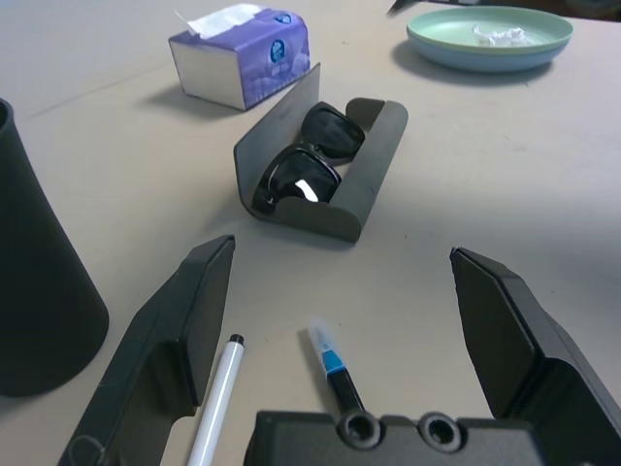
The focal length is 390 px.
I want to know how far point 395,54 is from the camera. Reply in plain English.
About 0.505 metres.
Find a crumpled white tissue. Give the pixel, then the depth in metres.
501,34, 0.507 metres
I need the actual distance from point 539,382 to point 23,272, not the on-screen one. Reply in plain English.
0.181 metres
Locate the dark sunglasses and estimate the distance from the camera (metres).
306,161, 0.287 metres
